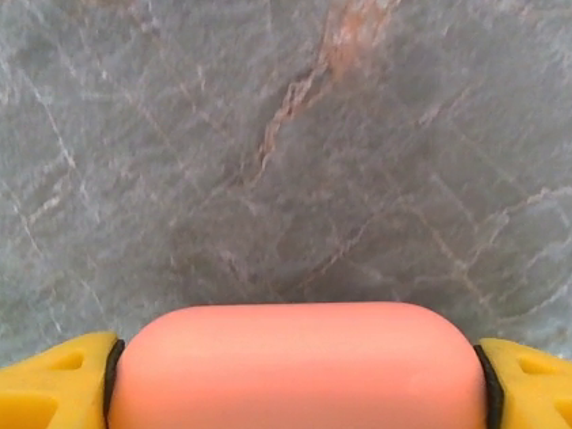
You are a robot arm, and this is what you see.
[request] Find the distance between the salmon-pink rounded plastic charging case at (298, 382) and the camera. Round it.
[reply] ~8 cm
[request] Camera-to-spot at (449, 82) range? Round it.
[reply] ~10 cm
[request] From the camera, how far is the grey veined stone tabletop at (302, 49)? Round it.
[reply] ~10 cm
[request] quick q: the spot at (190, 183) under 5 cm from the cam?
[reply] no
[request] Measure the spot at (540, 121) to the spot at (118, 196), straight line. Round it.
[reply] ~8 cm
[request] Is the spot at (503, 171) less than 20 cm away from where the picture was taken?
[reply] yes
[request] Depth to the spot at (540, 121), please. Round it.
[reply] ~10 cm
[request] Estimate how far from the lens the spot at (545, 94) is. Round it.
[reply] ~10 cm
